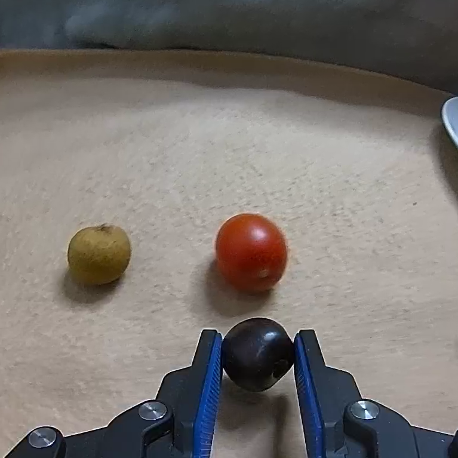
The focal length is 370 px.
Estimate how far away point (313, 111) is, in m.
0.247
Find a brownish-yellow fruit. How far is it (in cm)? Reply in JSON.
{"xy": [98, 252], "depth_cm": 13.2}
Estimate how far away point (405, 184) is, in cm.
22.0
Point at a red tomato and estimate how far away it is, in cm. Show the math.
Location: (251, 244)
Edges: (251, 214), (251, 291)
Span in pixels = 291 - 214 = 77 px
True span ~ 3.1 cm
Depth = focal length * true span / span in pixels = 370 * 3.1 / 77 = 14.9 cm
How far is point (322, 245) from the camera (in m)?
0.176
